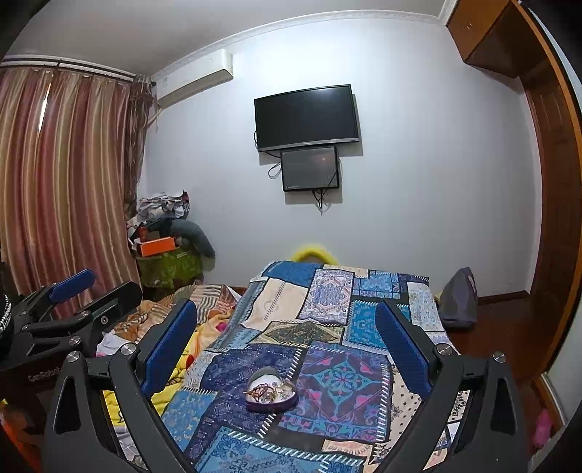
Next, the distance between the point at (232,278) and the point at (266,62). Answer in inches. ~75.6 inches
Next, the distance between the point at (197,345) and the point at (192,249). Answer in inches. ~52.6 inches
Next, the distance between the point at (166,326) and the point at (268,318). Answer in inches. ~27.3 inches
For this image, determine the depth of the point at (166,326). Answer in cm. Approximately 8.3 centimeters.
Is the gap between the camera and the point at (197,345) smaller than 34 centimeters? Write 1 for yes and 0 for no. 0
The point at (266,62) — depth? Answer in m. Close to 1.423 meters.
